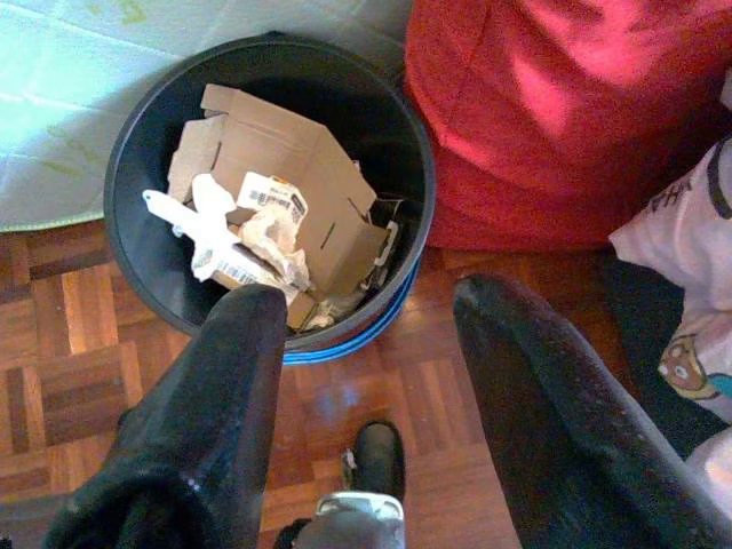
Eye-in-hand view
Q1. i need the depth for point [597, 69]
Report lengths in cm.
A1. 30.0

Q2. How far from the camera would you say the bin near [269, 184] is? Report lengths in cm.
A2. 52.4

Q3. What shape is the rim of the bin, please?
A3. Round

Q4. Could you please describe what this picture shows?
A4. A view from above between two dark gripper fingers shows a black bin holding cardboard and crumpled white scraps on a wooden parquet floor, with a pale quilted cover and red fabric beside it.

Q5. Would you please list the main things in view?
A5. Bin, cardboard, crumpled white scraps, red fabric, pale quilted cover, printed cloth, parquet floor, gripper fingers

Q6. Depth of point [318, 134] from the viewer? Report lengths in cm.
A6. 48.4

